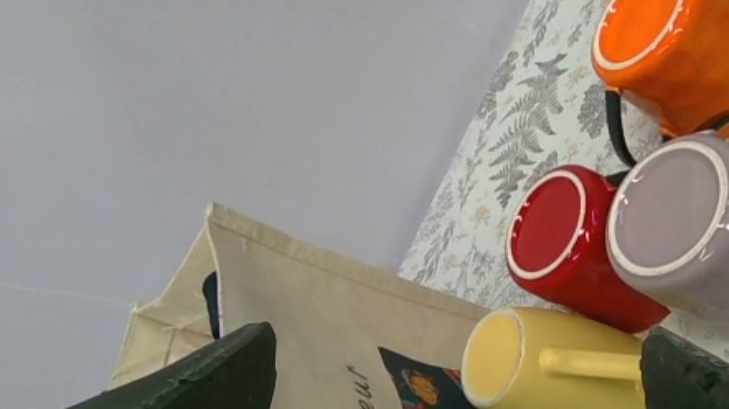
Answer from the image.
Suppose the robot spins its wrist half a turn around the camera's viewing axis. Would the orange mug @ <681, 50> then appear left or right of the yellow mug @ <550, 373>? left
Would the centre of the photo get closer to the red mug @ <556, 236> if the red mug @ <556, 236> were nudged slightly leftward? yes
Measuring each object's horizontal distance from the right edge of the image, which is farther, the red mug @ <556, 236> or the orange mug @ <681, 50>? the red mug
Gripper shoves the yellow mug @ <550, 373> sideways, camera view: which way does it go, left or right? right
